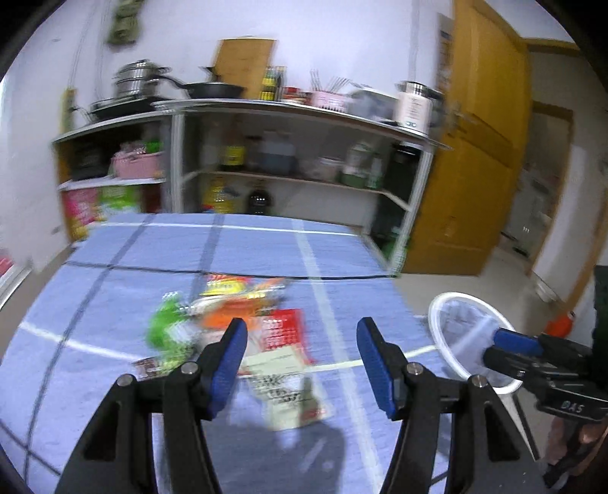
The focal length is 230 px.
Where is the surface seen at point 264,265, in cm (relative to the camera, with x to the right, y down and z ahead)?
(-5.6, 0.8, 36.1)

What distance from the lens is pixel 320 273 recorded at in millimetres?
369

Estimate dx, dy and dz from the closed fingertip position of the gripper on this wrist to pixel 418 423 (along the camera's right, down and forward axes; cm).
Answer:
(3.3, 1.0, -8.4)

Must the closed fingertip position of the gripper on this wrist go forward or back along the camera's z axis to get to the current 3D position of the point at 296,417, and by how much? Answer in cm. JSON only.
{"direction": "forward", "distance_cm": 3.6}

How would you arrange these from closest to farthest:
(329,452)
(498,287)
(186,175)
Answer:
(329,452)
(186,175)
(498,287)

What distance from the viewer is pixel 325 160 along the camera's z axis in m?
1.066

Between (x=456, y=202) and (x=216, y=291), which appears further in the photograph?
(x=456, y=202)

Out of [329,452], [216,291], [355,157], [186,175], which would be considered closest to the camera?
[329,452]

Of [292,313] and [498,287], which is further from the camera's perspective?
[498,287]

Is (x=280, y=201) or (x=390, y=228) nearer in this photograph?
(x=390, y=228)

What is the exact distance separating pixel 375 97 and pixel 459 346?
103.5 centimetres

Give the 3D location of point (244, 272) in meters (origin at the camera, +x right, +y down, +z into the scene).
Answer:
(-0.084, 0.017, 0.338)

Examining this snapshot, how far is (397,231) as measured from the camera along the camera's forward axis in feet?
3.714

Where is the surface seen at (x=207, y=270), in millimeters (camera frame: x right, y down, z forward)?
(-138, 15, 326)

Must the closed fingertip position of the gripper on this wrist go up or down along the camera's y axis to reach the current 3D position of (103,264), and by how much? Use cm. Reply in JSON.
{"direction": "up", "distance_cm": 2.8}

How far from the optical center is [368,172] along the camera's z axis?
1.112 meters

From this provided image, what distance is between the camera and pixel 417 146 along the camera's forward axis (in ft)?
3.716

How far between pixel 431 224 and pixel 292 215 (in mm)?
792

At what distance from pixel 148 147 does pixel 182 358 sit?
0.866 metres

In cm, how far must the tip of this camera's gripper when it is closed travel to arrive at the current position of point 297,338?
12.4

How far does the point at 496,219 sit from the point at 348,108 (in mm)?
1178

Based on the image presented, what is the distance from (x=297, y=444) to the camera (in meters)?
0.148

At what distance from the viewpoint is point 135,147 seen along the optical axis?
0.680 m

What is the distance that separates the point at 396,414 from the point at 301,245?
15.02 inches

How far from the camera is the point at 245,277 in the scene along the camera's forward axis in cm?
33.0

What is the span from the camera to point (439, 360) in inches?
9.45

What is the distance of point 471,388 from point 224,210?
124.0 cm
